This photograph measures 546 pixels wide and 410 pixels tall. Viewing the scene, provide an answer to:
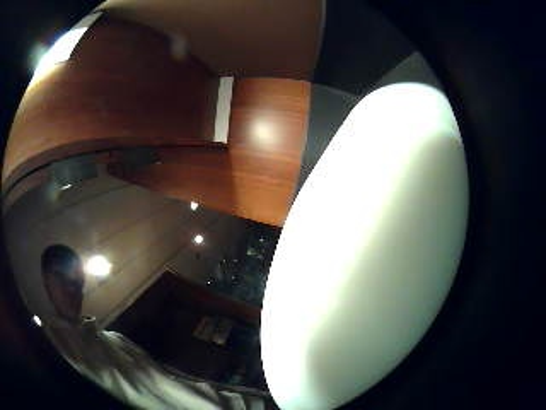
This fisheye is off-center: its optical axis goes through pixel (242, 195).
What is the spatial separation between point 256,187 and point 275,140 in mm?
184

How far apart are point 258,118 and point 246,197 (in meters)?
0.302

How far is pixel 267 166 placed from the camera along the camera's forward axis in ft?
1.569

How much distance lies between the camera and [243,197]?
0.521m

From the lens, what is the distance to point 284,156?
453 mm

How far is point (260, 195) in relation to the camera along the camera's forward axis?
0.502 metres

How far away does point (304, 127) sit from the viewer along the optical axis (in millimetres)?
408

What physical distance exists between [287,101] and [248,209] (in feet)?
1.422

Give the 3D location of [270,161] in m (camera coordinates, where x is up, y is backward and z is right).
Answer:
(0.127, -0.471, 0.103)

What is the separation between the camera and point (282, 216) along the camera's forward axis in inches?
19.35

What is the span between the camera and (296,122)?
16.16 inches

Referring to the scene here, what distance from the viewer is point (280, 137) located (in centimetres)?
43.8

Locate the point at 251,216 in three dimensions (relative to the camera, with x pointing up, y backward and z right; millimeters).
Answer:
(-80, -524, 37)

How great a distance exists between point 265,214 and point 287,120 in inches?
14.18

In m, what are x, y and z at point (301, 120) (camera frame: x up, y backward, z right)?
(0.268, -0.404, 0.208)

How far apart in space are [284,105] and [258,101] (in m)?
0.095

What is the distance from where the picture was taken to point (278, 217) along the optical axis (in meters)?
0.497

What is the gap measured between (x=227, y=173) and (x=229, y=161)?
0.047 metres
